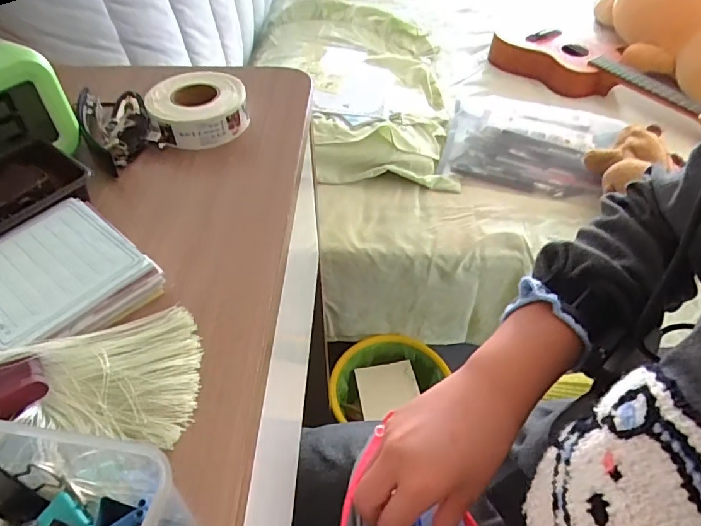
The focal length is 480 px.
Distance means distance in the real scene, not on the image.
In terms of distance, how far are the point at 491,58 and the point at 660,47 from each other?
1.126 ft

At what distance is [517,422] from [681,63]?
983 mm

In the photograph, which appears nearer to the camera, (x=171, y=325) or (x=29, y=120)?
(x=171, y=325)

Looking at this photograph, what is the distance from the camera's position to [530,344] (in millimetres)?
343

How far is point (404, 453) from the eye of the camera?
1.015 ft

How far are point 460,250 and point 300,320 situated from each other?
0.316 metres

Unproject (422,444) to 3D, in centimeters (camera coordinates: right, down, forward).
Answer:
(4.6, 11.7, 31.3)

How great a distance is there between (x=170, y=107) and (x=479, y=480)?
0.325m

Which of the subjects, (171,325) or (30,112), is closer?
(171,325)

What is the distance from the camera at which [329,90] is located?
3.160ft

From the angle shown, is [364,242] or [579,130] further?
[579,130]

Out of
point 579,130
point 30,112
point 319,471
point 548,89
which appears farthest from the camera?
point 548,89

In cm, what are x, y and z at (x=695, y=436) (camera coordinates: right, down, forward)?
(14.1, 7.1, 20.3)

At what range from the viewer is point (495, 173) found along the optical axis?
85.3 centimetres

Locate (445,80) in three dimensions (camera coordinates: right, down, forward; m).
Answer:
(0.217, -0.419, 1.116)

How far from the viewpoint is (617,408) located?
25.0 cm

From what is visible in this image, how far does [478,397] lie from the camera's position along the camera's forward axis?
333 millimetres

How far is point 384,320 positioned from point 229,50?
58.5 cm

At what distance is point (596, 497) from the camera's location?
0.243 m

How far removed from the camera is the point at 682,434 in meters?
0.207

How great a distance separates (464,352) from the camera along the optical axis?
90.3cm

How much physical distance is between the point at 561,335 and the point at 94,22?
562 millimetres

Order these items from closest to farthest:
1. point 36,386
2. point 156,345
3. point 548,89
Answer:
point 36,386
point 156,345
point 548,89
